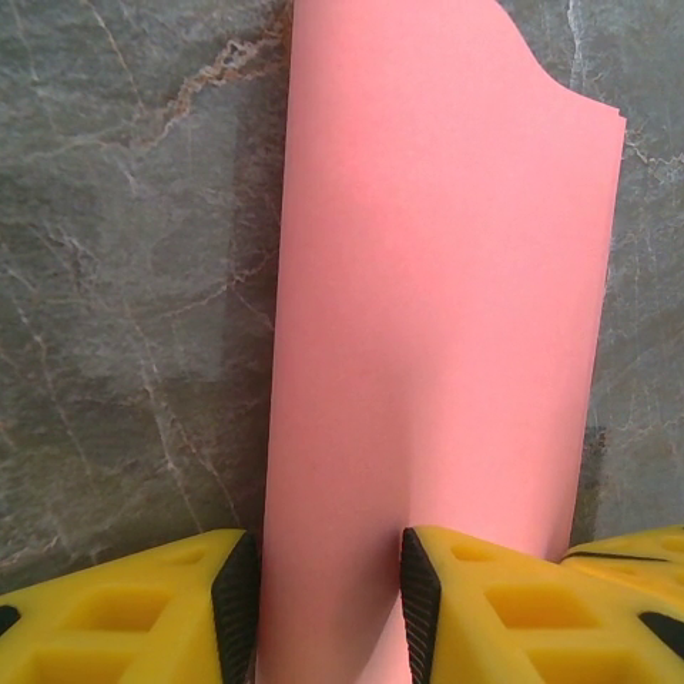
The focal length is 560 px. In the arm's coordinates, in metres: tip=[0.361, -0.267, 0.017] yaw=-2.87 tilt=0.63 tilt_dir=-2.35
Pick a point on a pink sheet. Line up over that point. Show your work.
Pink sheet: at (449, 184)
Going straight down, the gripper lands at: (325, 550)
Error right in the image ~ 0.025 m
Error up in the image ~ 0.060 m
Image right, in the arm's axes = (cos(yaw), sin(yaw)) = (cos(-2.87), sin(-2.87)) = (-0.963, -0.268)
Image up, in the arm's axes = (-sin(yaw), cos(yaw)) = (0.268, -0.963)
Move = error right * image right + error up * image up = 0.025 * (-0.963, -0.268) + 0.060 * (0.268, -0.963) = (-0.008, -0.064) m
Goal = tip + move = (0.361, -0.267) + (-0.008, -0.064) = (0.353, -0.331) m
Distance to move = sqrt((-0.008)**2 + (-0.064)**2) = 0.064 m
Lined up before the move (within 0.02 m)? 0.064 >= 0.02, so no
